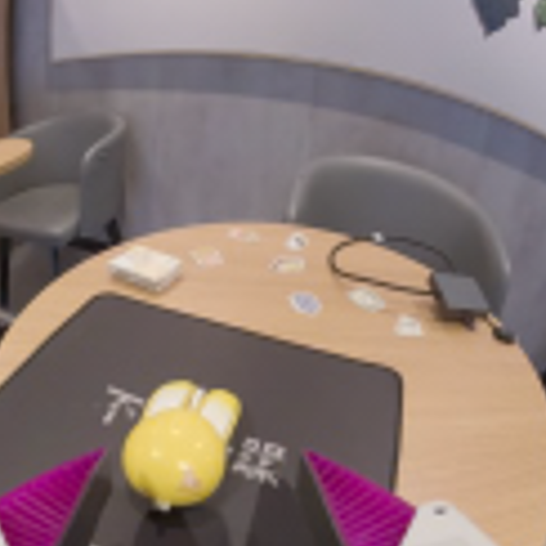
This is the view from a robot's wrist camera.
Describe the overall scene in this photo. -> A light wooden table with a rounded edge holds a dark mat, a shiny toy-like object, a cable and several small scattered stickers or paper pieces. Upholstered chairs stand nearby in front of a curved wall. Two magenta gripper fingers reach in from the bottom of the view.
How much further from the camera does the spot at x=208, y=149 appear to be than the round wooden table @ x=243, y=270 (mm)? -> Roughly 1050 mm farther from the camera.
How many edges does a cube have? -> Twelve edges
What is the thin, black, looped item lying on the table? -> It is a black cable attached to a small dark box.
